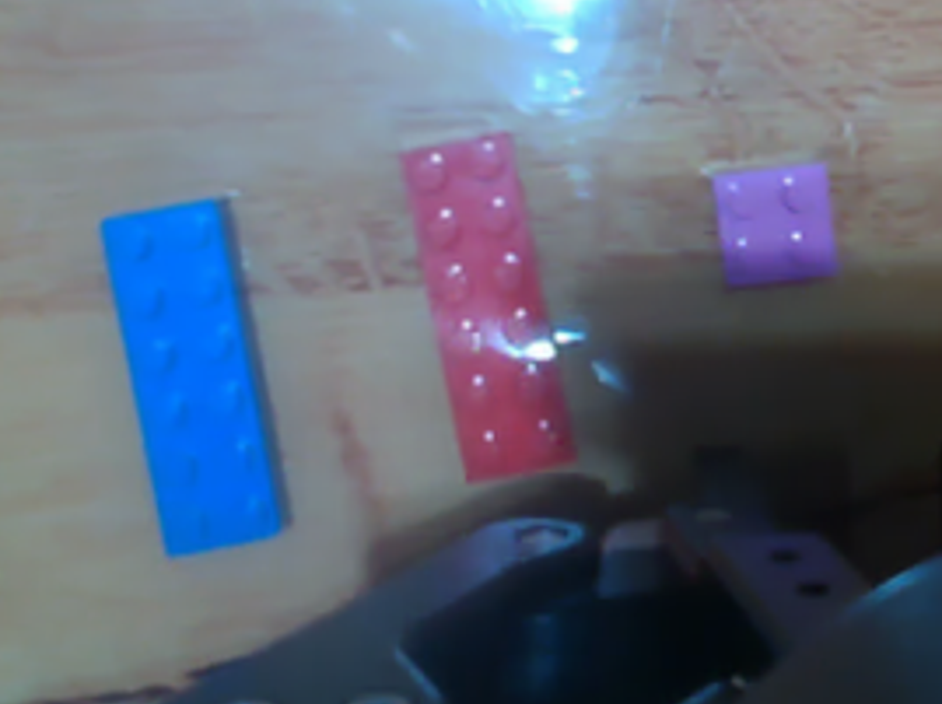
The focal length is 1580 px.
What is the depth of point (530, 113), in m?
0.231
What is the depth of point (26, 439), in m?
0.230
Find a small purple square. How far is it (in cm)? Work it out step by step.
Pixel: (775, 225)
Edges: (769, 169), (781, 280)
Size in the image = √((781 − 769)² + (280 − 169)²) = 112 px
Actual size ≈ 1.7 cm
Distance from the camera = focal length × actual size / size in the image = 1580 × 1.7 / 112 = 24.0 cm
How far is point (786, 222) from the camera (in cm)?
22.7
